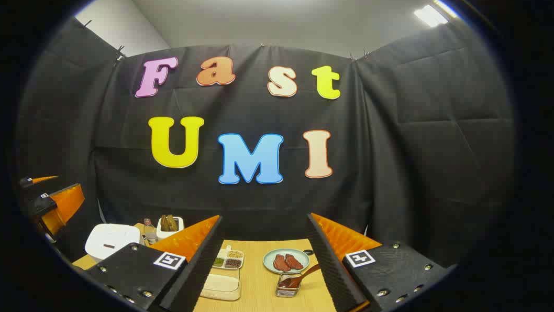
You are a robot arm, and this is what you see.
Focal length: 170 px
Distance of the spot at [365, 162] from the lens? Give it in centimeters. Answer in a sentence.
The spot at [365, 162] has a depth from the camera of 93.4 centimeters.
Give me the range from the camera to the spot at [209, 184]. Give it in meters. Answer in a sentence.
The camera sees the spot at [209, 184] at a depth of 0.821 meters.
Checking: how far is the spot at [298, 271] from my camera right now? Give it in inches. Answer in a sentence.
The camera is separated from the spot at [298, 271] by 20.3 inches.
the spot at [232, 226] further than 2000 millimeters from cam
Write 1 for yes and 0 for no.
0
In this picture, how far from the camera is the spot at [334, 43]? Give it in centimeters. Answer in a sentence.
The spot at [334, 43] has a depth from the camera of 178.7 centimeters.
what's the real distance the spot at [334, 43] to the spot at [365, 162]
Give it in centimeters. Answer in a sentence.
The distance of the spot at [334, 43] from the spot at [365, 162] is about 203.8 centimeters.
